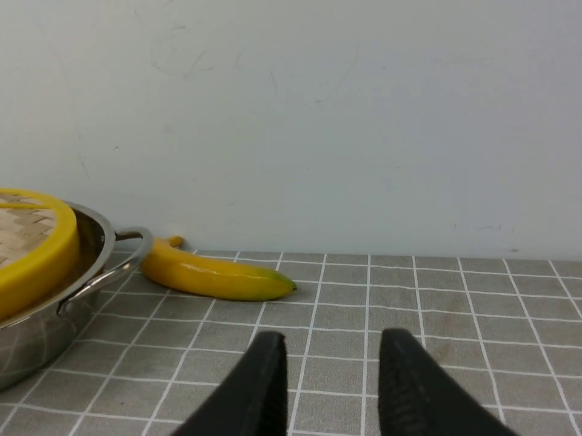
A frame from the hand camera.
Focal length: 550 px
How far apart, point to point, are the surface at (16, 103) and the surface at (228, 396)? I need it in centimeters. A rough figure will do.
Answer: 58 cm
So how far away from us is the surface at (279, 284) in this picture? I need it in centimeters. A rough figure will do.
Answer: 50 cm
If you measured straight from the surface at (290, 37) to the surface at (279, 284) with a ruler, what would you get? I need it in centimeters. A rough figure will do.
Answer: 23 cm
